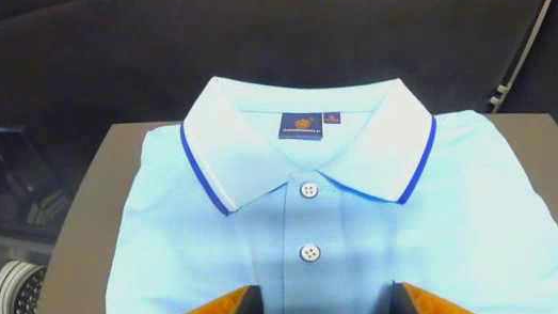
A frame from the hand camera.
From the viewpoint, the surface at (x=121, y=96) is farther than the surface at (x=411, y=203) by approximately 44 cm.
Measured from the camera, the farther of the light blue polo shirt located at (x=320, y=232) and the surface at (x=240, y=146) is the surface at (x=240, y=146).
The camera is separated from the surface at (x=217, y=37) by 54 cm.
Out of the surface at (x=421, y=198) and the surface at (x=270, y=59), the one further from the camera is the surface at (x=270, y=59).
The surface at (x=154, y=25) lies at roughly 51 cm from the camera.
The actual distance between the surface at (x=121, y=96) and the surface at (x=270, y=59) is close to 30 cm.
